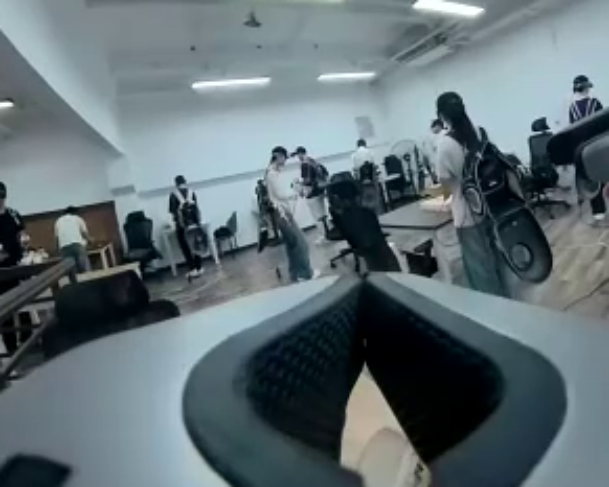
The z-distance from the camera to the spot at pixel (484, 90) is 4.332 meters.
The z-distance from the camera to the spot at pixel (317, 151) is 6.122 meters.
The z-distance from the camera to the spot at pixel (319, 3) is 3.368 meters.
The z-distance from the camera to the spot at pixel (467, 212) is 1.942 meters.
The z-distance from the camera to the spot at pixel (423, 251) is 2.122 meters.
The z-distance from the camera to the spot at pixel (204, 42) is 4.004 meters.
